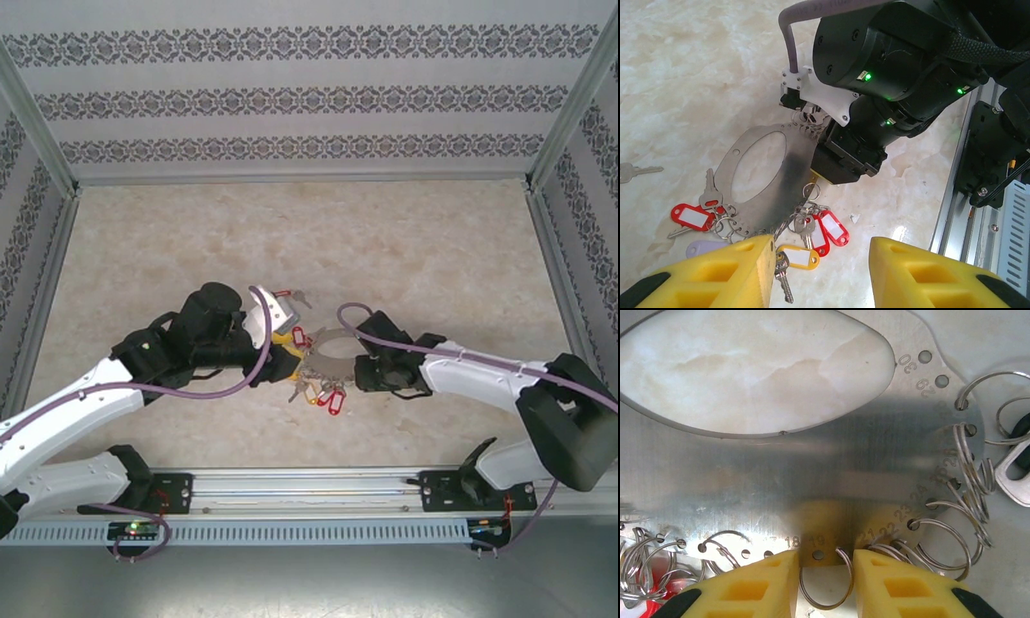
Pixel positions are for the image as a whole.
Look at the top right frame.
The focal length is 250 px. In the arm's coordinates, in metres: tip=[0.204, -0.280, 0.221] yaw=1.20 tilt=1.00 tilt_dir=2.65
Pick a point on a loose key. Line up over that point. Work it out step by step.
Loose key: pixel (639, 171)
Spot straight below the gripper: (783, 284)
Offset right in the image ≈ -0.182 m
Offset up in the image ≈ 0.117 m
Image right, in the arm's axes = (cos(yaw), sin(yaw)) = (cos(1.20), sin(1.20)) = (0.362, 0.932)
Image up, in the arm's axes = (-sin(yaw), cos(yaw)) = (-0.932, 0.362)
Move = offset right × image right + offset up × image up = -0.182 × (0.362, 0.932) + 0.117 × (-0.932, 0.362) = (-0.175, -0.127) m
New position = tip + move = (0.204, -0.280) + (-0.175, -0.127) = (0.029, -0.407) m
Length of the move = √((-0.175)² + (-0.127)²) = 0.216 m
Lined up before moving (within 0.02 m)? 0.216 ≥ 0.02, so no
